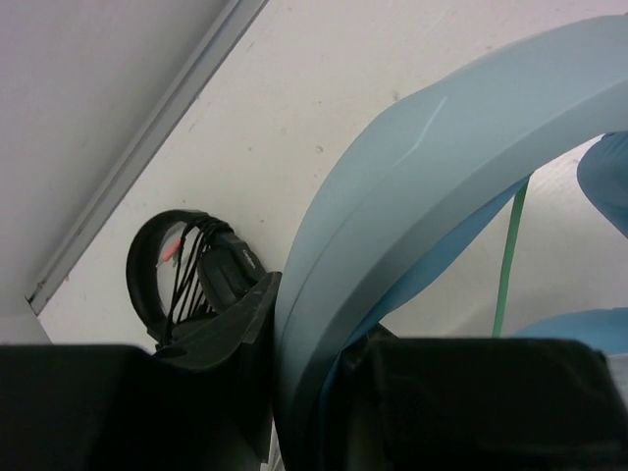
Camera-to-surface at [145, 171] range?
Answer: 47.7 cm
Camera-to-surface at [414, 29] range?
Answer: 35.2 cm
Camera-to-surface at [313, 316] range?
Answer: 7.9 cm
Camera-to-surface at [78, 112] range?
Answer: 44.7 cm
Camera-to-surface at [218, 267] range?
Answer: 36.4 cm
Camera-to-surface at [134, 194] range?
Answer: 48.4 cm
